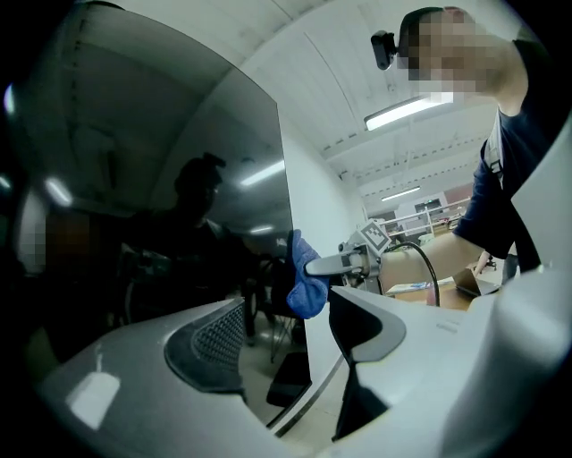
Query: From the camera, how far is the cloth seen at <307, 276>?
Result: 0.200 metres
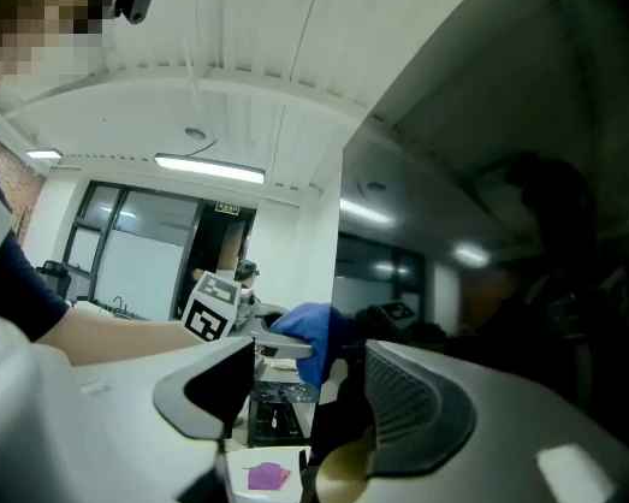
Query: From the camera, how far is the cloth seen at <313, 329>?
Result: 0.243 metres
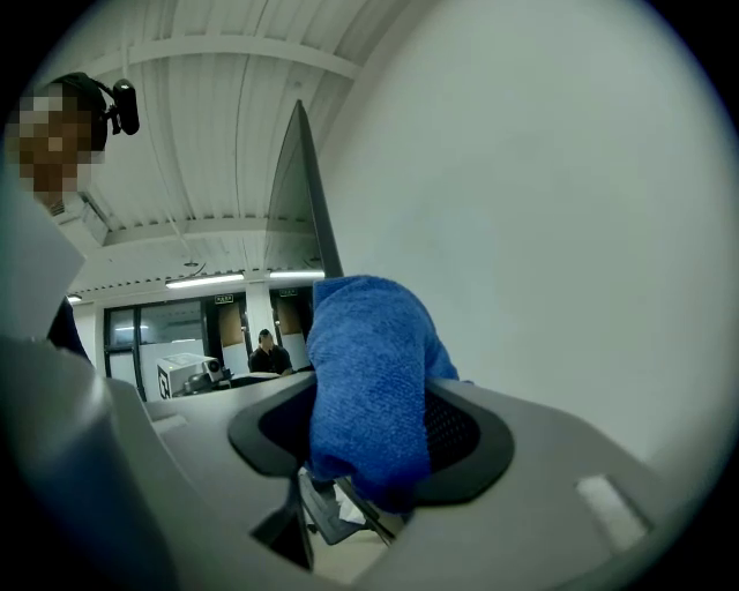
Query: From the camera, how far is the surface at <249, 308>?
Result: 2.955 metres
